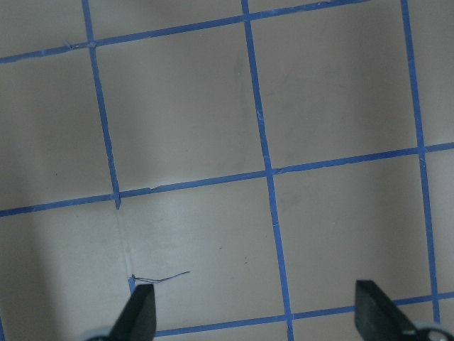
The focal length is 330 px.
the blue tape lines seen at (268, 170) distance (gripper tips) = 36.6 cm
